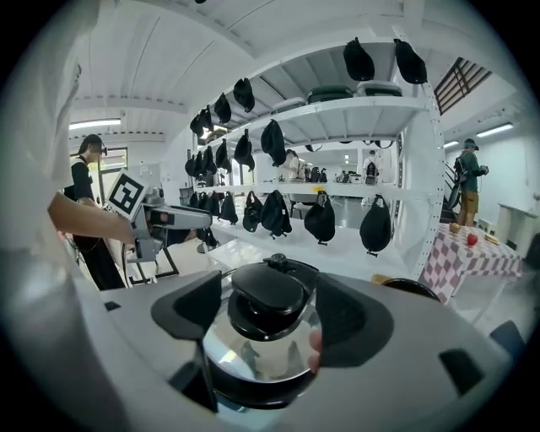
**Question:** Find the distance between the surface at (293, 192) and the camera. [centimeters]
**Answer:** I'd estimate 69.1 cm.

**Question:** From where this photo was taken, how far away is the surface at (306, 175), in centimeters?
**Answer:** Close to 317.4 cm.

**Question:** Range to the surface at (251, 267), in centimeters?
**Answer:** I'd say 17.7 cm.

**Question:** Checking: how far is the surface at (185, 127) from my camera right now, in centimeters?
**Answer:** The surface at (185, 127) sits about 267.5 cm away.

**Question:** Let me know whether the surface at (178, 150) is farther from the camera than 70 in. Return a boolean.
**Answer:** true

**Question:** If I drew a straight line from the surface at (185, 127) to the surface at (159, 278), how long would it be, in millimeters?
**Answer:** I'd say 3514 mm.

